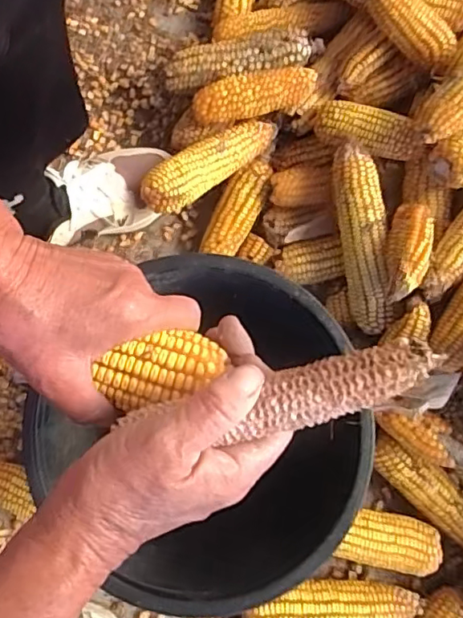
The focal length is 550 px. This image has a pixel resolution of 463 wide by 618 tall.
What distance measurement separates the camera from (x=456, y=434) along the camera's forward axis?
1.875 ft

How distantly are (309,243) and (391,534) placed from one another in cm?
30.1

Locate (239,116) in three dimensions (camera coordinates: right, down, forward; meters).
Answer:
(0.008, -0.210, 0.581)

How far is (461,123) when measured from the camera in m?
0.529

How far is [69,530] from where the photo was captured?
0.235 meters

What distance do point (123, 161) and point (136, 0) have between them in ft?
0.820

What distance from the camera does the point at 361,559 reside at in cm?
57.3

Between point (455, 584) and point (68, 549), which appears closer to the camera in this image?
point (68, 549)

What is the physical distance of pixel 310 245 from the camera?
0.604 metres

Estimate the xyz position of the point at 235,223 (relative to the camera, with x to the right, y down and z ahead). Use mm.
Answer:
(3, -96, 602)

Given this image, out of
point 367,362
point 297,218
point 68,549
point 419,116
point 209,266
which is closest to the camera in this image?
point 68,549

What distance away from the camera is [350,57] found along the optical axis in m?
0.581

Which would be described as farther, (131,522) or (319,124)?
(319,124)

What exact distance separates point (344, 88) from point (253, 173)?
0.435 ft

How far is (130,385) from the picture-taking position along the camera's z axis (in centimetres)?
28.5

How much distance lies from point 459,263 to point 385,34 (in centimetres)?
25.1

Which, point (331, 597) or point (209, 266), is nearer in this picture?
point (209, 266)

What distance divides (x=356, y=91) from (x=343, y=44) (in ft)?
0.199

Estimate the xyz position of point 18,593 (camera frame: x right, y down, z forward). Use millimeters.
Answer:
(-86, 113, 225)

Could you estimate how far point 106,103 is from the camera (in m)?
0.652

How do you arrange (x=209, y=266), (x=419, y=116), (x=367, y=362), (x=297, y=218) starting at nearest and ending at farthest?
1. (x=367, y=362)
2. (x=209, y=266)
3. (x=419, y=116)
4. (x=297, y=218)

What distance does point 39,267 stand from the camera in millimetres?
261

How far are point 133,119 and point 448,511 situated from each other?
0.552 m
